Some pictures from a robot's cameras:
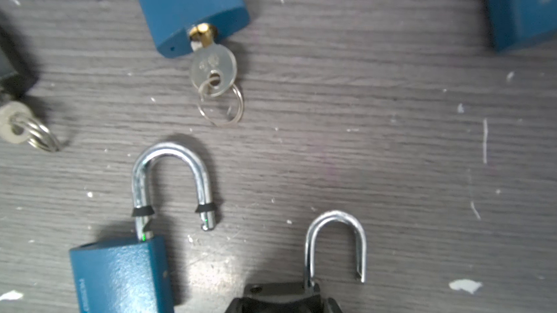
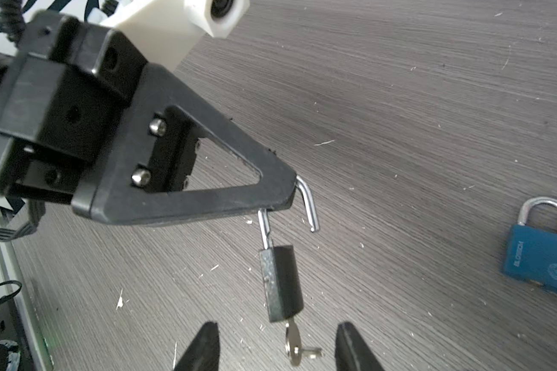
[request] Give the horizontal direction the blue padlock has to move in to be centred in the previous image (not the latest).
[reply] Right.
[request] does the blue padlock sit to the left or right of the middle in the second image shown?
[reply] Right.
